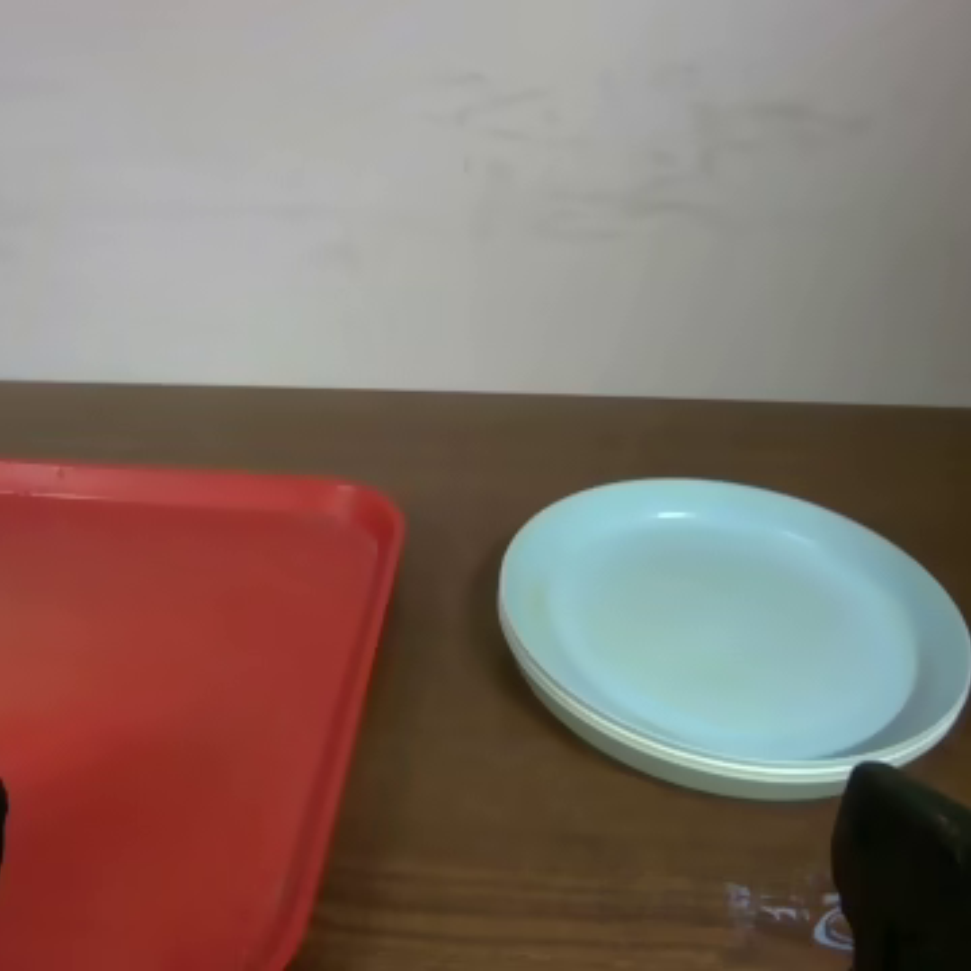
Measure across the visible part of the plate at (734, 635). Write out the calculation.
True span ≈ 18.3 cm
Edges: (499, 580), (967, 698)
Span in pixels = sqrt((967 - 499)^2 + (698 - 580)^2) = 483 px
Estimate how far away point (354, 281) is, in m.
0.561
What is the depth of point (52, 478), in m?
0.490
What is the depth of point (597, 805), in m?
0.307
